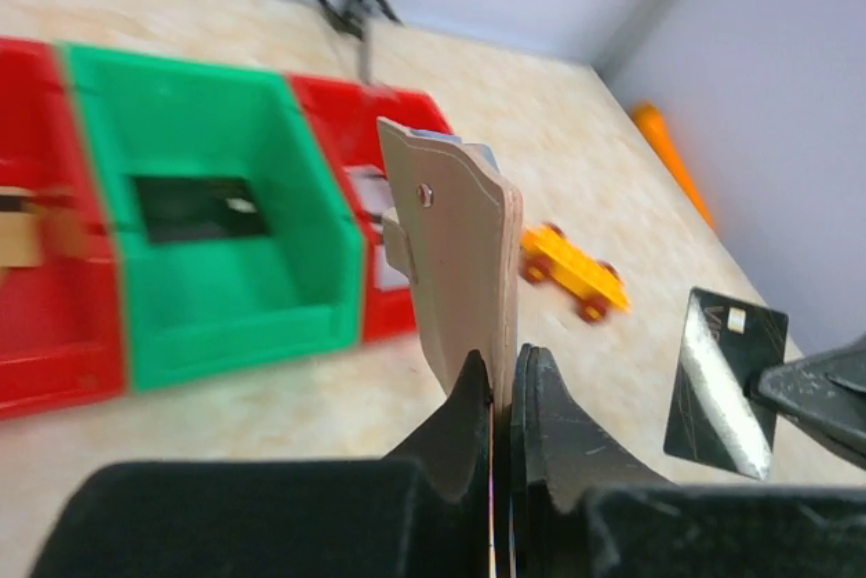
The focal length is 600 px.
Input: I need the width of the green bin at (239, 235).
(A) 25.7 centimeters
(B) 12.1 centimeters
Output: B
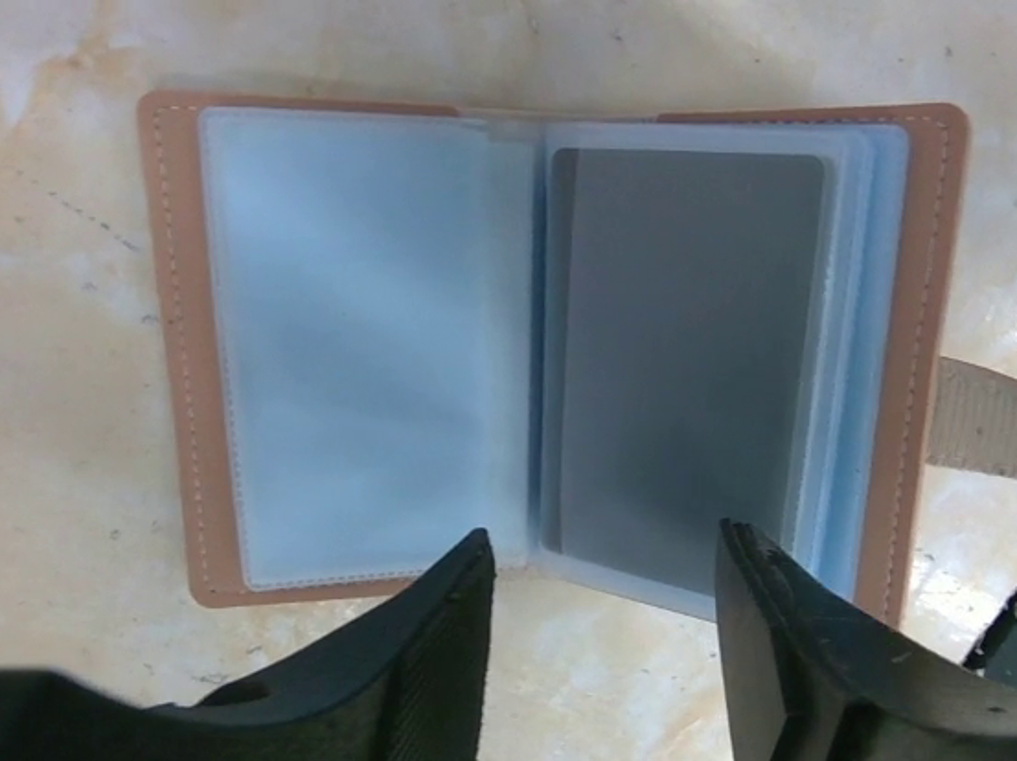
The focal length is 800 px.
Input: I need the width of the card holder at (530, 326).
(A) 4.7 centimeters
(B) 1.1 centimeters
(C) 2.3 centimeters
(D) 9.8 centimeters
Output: D
